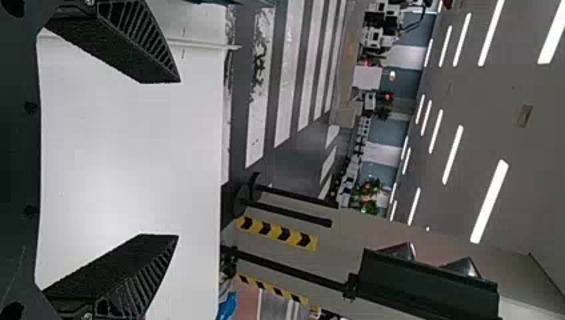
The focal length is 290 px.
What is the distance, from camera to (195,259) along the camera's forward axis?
68.7 centimetres

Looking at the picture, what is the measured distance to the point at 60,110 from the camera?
0.33m

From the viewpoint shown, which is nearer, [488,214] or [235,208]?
[235,208]

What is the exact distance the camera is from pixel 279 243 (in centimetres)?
270.5

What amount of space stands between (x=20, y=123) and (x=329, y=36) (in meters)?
5.30

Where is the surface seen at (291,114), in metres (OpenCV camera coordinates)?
(0.111, -0.582, 3.775)

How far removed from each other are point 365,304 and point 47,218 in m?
2.69

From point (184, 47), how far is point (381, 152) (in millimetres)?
15676

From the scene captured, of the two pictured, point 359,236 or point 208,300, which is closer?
point 208,300

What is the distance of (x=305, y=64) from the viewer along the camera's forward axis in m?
3.91

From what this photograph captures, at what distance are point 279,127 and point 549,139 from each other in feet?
8.93

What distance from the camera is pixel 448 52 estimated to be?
8583 millimetres

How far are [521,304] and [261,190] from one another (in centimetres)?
229.4

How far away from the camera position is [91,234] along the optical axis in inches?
15.96

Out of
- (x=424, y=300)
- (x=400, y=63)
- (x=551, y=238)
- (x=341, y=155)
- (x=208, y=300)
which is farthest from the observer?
(x=400, y=63)

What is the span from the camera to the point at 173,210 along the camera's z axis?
22.55 inches

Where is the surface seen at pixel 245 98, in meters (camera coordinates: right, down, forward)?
(-0.311, -0.513, 2.444)

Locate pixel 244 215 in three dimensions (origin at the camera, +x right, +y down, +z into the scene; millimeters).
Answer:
(-374, 557, 2839)

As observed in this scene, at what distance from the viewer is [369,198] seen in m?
10.47

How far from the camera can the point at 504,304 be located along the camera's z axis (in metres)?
2.11

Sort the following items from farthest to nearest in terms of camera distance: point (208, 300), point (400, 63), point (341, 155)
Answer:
point (400, 63)
point (341, 155)
point (208, 300)

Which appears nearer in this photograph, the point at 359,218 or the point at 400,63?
the point at 359,218

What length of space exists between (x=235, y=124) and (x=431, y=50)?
42.103 feet
